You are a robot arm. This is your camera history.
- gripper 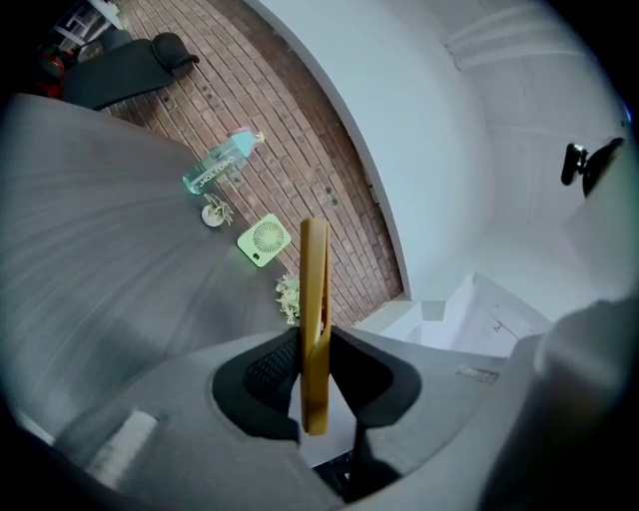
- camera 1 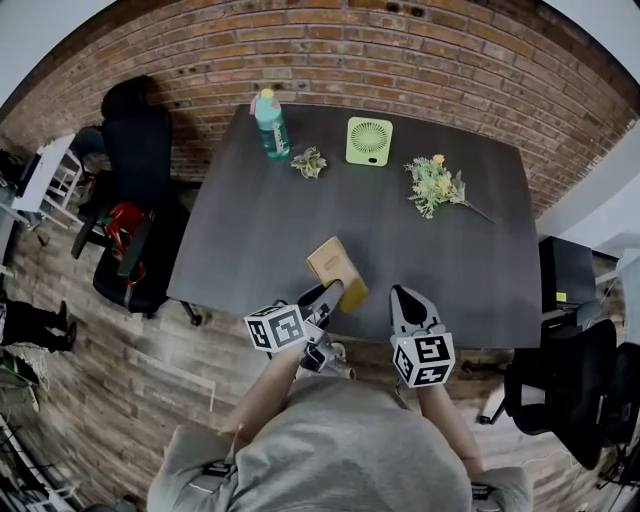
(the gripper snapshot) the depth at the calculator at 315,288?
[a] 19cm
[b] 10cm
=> [b] 10cm
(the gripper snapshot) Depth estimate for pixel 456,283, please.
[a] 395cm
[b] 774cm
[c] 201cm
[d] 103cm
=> [d] 103cm
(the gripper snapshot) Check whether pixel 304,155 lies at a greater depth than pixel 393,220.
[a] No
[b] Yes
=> [a] No
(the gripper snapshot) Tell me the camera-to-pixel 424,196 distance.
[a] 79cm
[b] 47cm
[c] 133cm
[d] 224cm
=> [a] 79cm
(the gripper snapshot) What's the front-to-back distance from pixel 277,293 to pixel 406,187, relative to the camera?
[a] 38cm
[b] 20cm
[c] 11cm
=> [b] 20cm
